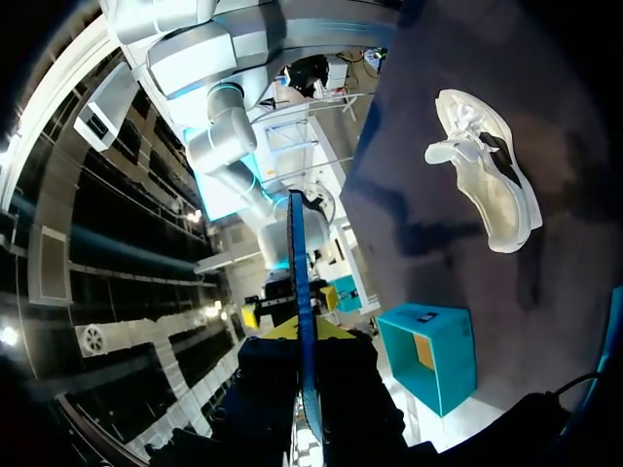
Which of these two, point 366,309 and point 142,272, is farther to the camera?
point 142,272

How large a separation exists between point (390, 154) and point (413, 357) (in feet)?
2.582

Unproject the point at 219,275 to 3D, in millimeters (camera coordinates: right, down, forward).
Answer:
(-3262, 1355, 6865)

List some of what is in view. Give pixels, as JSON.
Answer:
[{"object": "shoe", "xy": [481, 169]}, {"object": "insole", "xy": [300, 282]}]

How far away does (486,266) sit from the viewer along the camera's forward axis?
1.022ft

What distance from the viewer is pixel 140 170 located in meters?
3.668

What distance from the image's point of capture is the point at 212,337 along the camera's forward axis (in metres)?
5.564

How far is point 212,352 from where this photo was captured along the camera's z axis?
204.91 inches

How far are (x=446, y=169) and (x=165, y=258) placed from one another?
5.893 m

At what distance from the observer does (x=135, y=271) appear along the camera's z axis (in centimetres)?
333.3

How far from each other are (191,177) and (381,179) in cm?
687.4

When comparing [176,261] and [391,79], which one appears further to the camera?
[176,261]

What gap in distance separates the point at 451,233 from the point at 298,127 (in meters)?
3.450

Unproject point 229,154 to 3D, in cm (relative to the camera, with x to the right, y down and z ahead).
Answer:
(-19.7, -20.6, 44.7)

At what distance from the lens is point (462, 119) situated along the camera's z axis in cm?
19.5

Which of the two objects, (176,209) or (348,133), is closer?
(348,133)

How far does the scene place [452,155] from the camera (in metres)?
0.229

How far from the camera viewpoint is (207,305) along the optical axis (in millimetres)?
5972
